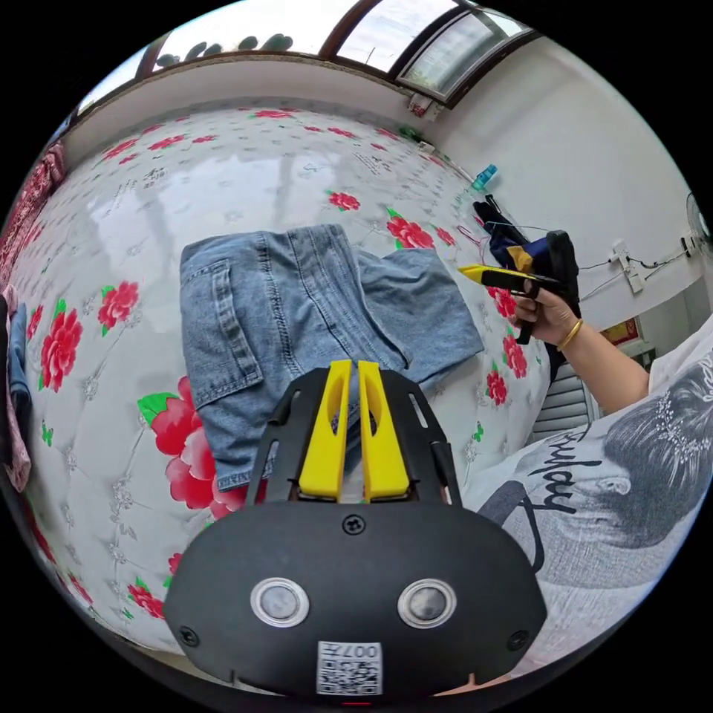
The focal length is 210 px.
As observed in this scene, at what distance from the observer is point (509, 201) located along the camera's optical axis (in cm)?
99.2

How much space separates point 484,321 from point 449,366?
0.244 metres

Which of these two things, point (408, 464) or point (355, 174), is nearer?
point (408, 464)

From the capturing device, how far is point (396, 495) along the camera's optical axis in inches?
2.42

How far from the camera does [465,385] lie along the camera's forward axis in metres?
0.368

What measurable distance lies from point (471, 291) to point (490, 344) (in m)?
0.148

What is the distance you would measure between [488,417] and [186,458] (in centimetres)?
50.3

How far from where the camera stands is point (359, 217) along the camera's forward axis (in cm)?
40.4

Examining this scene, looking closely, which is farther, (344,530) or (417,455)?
(417,455)

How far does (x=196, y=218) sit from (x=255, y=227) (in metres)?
0.124

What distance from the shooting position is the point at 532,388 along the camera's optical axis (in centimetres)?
50.0

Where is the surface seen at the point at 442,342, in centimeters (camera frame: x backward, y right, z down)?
(-34.0, 14.0, -3.4)

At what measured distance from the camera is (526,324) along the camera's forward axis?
0.285 meters

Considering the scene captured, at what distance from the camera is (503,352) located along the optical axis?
471 millimetres

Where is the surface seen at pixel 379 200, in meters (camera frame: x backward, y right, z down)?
(-0.464, 0.051, -0.431)

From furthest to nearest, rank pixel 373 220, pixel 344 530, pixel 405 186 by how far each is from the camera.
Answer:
pixel 405 186 > pixel 373 220 > pixel 344 530

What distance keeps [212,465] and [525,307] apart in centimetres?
48.4

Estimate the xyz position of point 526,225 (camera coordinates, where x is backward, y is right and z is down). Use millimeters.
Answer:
(-986, 1166, -950)

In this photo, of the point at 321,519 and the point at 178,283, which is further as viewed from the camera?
the point at 178,283

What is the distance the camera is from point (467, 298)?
0.464 m

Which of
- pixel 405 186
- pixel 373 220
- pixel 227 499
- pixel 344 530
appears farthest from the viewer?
pixel 405 186

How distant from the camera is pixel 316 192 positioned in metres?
0.382

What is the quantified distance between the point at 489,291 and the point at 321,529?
67.5 centimetres
